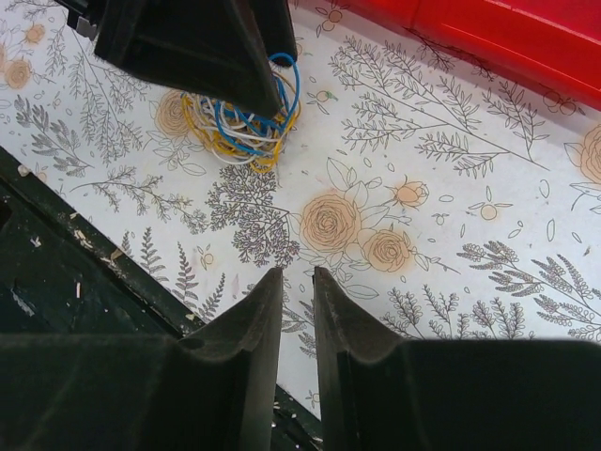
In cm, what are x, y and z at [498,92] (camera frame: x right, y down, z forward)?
(12.2, -8.5, 22.6)

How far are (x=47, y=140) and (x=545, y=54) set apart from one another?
1.203 feet

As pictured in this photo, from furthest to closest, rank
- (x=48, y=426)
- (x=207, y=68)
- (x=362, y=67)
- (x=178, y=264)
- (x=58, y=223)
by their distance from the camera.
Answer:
(x=58, y=223) → (x=178, y=264) → (x=362, y=67) → (x=207, y=68) → (x=48, y=426)

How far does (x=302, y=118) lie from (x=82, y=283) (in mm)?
219

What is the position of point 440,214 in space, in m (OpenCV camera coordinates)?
(0.087, -0.009, 0.229)

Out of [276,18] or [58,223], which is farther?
[58,223]

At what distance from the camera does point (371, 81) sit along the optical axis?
0.247 metres

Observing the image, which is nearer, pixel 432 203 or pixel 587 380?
pixel 587 380

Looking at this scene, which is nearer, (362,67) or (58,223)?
(362,67)

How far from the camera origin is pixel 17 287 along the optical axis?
1.017 feet

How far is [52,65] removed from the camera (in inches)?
12.59

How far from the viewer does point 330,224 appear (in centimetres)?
24.6

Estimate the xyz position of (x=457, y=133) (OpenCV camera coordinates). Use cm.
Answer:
(9.8, -6.0, 23.0)

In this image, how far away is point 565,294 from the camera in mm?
208

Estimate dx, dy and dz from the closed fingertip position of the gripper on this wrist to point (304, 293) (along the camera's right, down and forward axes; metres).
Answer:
(0.004, 0.023, 0.096)

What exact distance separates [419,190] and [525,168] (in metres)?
0.062

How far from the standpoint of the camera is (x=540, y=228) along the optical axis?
0.214 metres

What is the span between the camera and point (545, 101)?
0.219m

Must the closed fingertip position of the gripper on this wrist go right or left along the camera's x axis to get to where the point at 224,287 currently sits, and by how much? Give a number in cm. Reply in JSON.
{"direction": "left", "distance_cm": 5.2}

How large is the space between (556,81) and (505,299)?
122 mm

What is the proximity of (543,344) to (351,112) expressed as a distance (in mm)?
234

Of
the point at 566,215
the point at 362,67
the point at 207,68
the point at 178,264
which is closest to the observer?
the point at 207,68

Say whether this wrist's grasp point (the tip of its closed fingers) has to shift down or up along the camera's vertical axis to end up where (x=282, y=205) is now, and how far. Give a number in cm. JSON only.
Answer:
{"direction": "up", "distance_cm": 3.6}

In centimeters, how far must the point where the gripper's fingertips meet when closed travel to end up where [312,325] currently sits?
10.3

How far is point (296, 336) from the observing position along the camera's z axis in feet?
0.802

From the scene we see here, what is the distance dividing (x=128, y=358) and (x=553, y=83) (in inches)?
9.35

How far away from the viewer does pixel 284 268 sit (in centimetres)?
25.1
